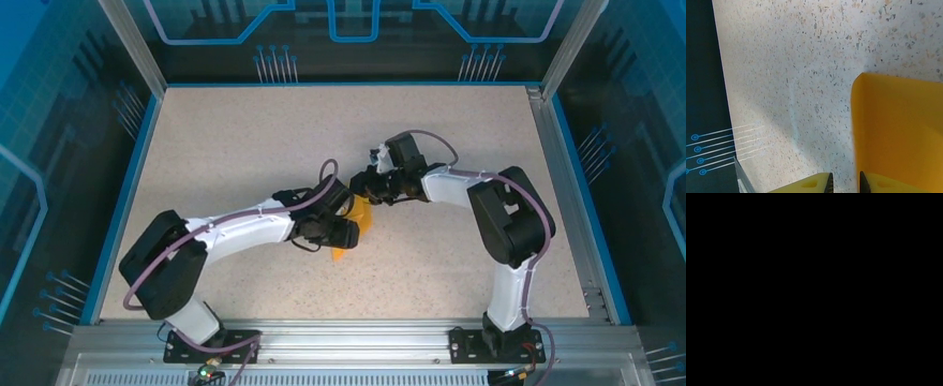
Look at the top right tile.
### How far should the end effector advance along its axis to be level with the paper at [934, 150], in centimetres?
2.2 cm

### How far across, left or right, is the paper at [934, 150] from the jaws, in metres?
0.044 m to the right

